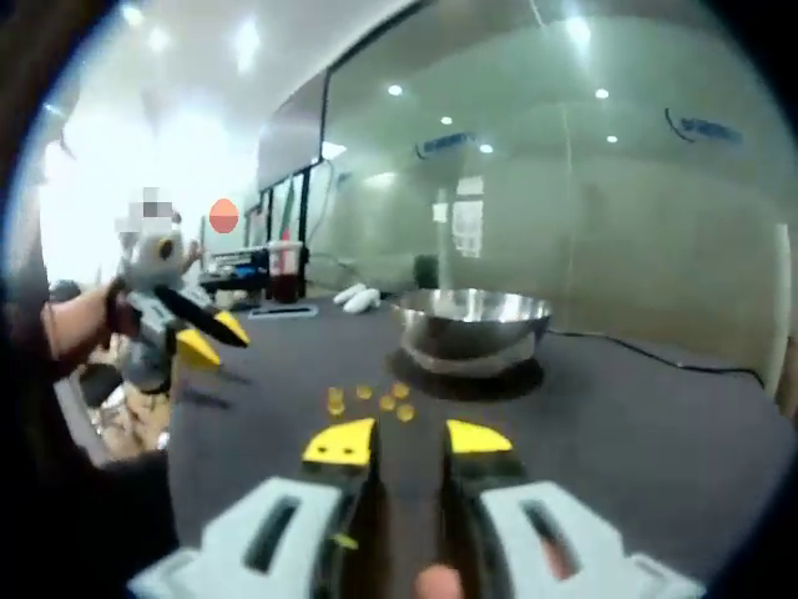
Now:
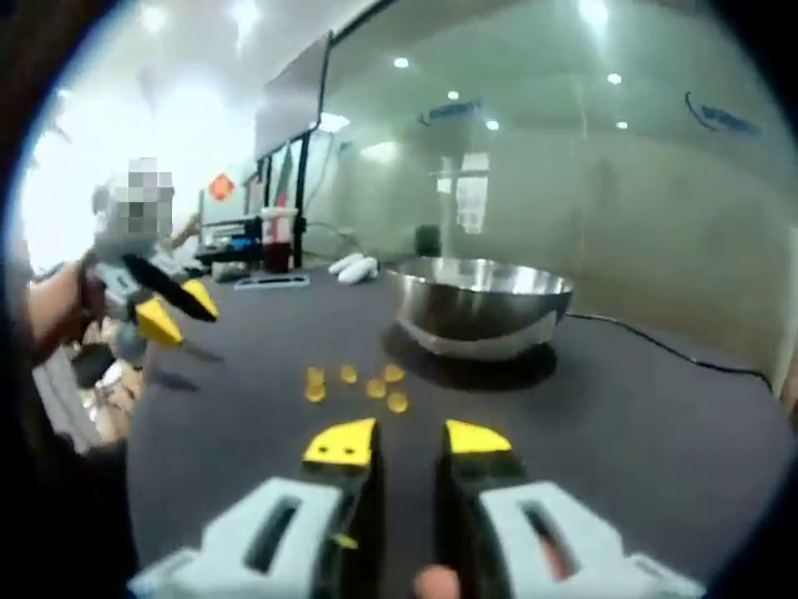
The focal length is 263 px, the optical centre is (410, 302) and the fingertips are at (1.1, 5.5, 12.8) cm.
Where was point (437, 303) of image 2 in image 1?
[435, 332]
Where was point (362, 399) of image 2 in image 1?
[375, 411]
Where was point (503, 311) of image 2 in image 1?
[491, 335]
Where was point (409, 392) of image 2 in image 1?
[415, 404]
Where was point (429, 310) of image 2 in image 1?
[428, 337]
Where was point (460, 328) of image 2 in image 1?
[455, 351]
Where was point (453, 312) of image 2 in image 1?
[448, 338]
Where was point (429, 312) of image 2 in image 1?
[428, 339]
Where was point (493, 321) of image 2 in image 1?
[482, 343]
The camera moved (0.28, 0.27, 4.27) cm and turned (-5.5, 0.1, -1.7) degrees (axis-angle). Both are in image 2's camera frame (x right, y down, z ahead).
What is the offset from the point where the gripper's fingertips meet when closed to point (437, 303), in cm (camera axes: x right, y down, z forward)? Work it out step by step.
In image 1: (435, 332)
Lens distortion: small
Without the rotation = (435, 332) rotated by (5.5, -0.1, 1.7) degrees = (434, 307)
Parallax in y = 307 − 303 = 4 px, too small to triangulate
Estimated depth ≈ 19.1 cm
Right of the camera = (x − centre x) × depth / focal length = (437 − 410) × 19.1 / 263 = 2.0 cm
Down from the camera = (y − centre y) × depth / focal length = (303 − 302) × 19.1 / 263 = 0.1 cm
From the fingertips = (right, down, depth) − fingertips = (2.0, 0.1, 19.1) − (1.1, 5.5, 12.8) = (0.9, -5.4, 6.3) cm
Between the fingers? no
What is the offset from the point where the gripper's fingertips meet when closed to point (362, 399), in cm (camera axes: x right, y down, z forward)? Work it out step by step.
In image 1: (375, 411)
Lens distortion: too large to triangulate
Estimated depth ≈ 18.9 cm
Right of the camera ≈ -3.7 cm
Down from the camera ≈ 7.5 cm
From the fingertips = (right, down, depth) − fingertips = (-3.7, 7.5, 18.9) − (1.1, 5.5, 12.8) = (-4.8, 2.0, 6.1) cm
Between the fingers? no
